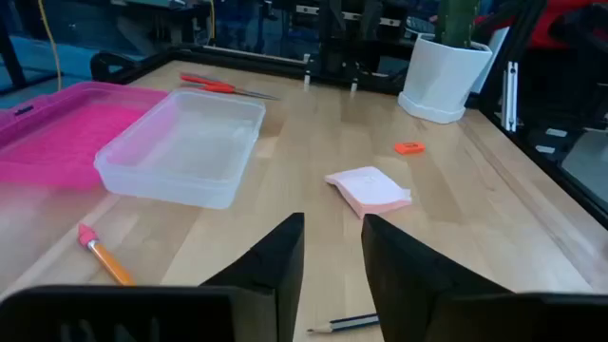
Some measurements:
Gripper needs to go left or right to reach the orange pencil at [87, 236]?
I'm going with left.

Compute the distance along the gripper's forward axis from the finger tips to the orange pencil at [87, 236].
Something like 128 mm.

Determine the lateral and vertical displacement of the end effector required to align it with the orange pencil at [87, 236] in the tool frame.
Shift 197 mm to the left and 83 mm down.

